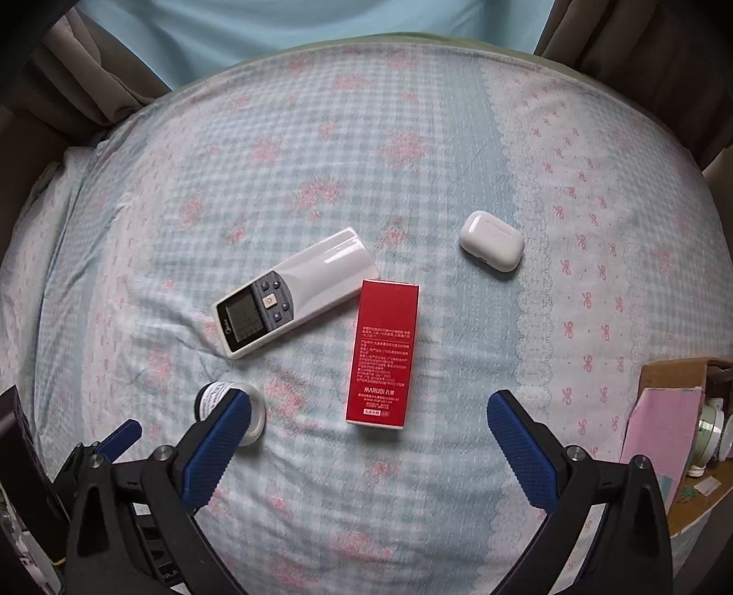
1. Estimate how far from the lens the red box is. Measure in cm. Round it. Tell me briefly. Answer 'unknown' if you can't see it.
From where the picture was taken, the red box is about 19 cm away.
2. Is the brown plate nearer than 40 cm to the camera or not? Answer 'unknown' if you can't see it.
unknown
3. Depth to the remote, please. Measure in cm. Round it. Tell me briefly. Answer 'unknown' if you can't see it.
Seen from the camera, the remote lies at a depth of 23 cm.
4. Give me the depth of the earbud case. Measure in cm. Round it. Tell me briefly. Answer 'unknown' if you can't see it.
The camera is separated from the earbud case by 21 cm.
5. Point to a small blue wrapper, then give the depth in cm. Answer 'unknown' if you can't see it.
unknown
